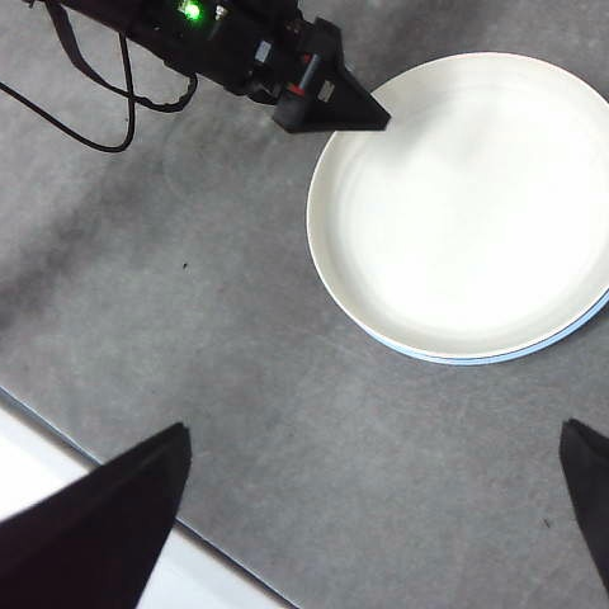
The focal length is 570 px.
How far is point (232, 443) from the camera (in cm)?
38.1
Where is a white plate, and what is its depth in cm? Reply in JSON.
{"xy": [478, 203], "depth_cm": 37.7}
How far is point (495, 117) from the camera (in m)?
0.39
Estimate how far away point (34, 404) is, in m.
0.45
